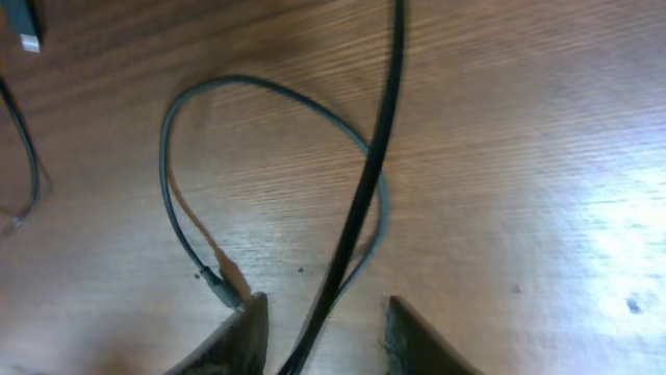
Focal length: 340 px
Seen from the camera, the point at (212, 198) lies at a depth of 0.210 meters.
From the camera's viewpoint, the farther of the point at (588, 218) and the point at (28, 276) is the point at (28, 276).
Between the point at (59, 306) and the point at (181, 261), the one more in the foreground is the point at (181, 261).
